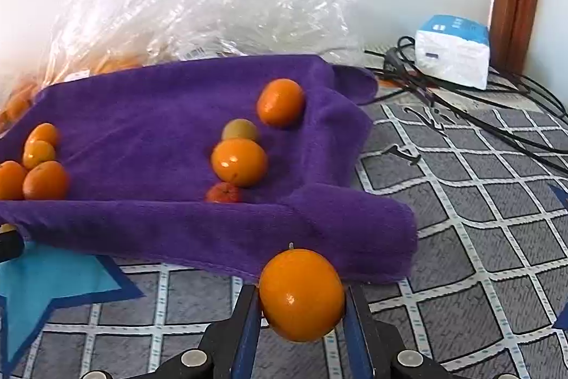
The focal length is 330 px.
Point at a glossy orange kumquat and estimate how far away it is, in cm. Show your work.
Position in the image: (302, 295)
Edge pixels: (274, 257), (328, 333)
Apparent size = sqrt((328 - 274)**2 + (333 - 257)**2) = 93 px
Actual size ~ 3.2 cm
Distance from the camera = focal length * actual size / apparent size = 330 * 3.2 / 93 = 11.4 cm
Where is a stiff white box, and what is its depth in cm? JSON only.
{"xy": [455, 50], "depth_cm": 31.2}
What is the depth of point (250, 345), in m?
0.090
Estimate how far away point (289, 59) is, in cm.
29.2
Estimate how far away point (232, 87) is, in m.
0.303
